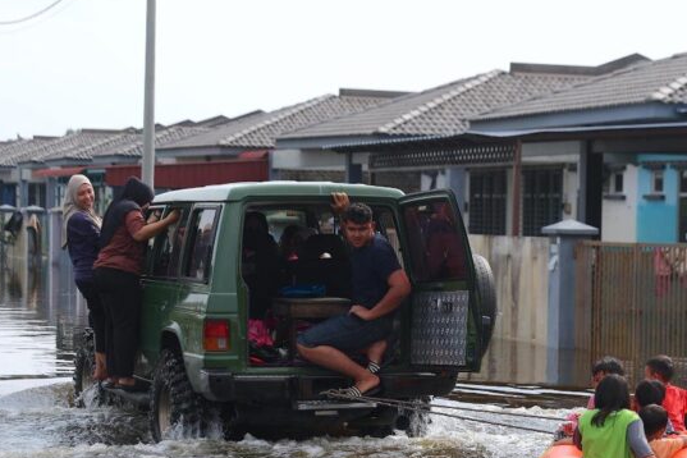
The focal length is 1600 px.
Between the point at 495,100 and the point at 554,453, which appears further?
the point at 495,100

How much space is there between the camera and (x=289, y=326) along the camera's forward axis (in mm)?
11756

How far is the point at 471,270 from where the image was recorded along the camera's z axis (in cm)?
1138

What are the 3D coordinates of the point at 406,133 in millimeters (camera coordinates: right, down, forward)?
(1503, -2285, 38397)

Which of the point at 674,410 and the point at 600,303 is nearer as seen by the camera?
the point at 674,410

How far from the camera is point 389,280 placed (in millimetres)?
11398

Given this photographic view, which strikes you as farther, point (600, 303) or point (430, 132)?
point (430, 132)

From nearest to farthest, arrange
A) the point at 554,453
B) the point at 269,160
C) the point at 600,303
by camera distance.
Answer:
the point at 554,453 → the point at 600,303 → the point at 269,160

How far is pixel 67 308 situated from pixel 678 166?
11.9m

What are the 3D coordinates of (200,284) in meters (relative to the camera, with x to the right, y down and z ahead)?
(-1.03, 0.40, 11.48)

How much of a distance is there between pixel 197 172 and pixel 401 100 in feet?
19.8

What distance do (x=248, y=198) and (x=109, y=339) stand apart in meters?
2.36

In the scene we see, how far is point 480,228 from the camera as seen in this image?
37.5m

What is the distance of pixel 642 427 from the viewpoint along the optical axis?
29.9ft

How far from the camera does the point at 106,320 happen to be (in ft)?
42.8

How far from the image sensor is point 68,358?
18955 millimetres

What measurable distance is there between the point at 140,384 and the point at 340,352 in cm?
229

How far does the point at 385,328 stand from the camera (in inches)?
454

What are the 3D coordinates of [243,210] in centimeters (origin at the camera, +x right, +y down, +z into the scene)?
(-70, -13, 1128)

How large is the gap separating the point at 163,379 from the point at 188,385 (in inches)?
11.3

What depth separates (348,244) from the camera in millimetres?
12095

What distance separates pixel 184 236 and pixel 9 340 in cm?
1001

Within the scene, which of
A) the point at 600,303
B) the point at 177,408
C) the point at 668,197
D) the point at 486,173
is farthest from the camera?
the point at 486,173
